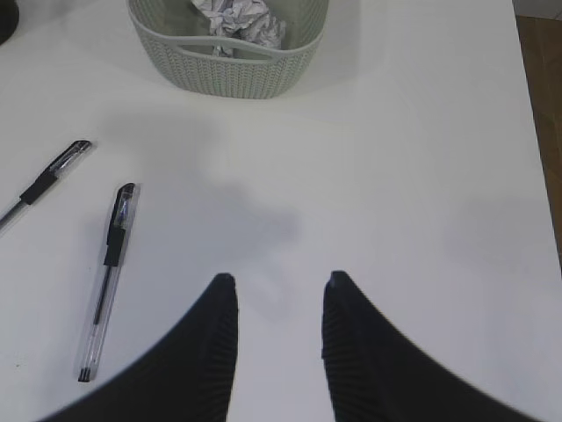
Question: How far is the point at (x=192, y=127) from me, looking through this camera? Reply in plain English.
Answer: Judging by eye, the point at (x=192, y=127) is 383 mm from the camera.

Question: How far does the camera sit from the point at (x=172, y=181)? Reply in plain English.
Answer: Along the camera's viewing axis, the point at (x=172, y=181) is 365 mm out.

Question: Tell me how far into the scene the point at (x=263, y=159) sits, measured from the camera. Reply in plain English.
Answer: From where the picture was taken, the point at (x=263, y=159) is about 381 mm away.

